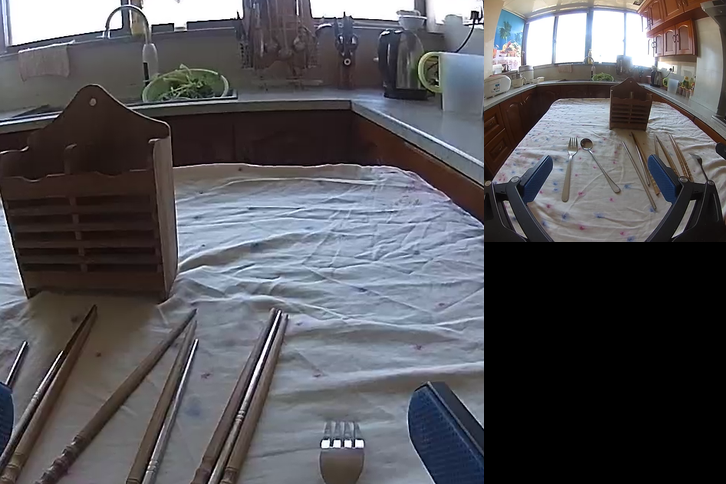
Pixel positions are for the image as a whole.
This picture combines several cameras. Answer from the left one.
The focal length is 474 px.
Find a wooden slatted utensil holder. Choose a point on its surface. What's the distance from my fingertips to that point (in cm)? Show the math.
Where the fingertips would meet: at (213, 375), depth ≈ 12.9 cm
Wooden slatted utensil holder: at (93, 218), depth ≈ 39.0 cm
Ahead = object depth - fingertip depth = 39.0 - 12.9 = 26.1 cm
Right of the fingertips ≈ -9.9 cm
Down from the fingertips ≈ -5.9 cm
Total distance = √(ahead² + right² + down²) = √(26.1² + (-9.9)² + (-5.9)²) = 28.5 cm
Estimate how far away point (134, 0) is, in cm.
174.1
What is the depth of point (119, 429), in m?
0.265
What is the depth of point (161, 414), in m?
0.278
